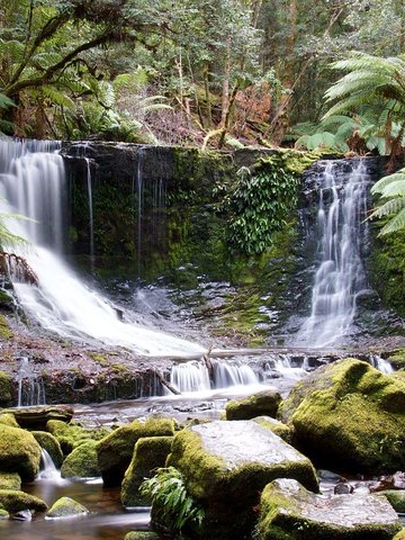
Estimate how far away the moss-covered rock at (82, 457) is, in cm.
466.8
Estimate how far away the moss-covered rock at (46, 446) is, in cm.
493.4
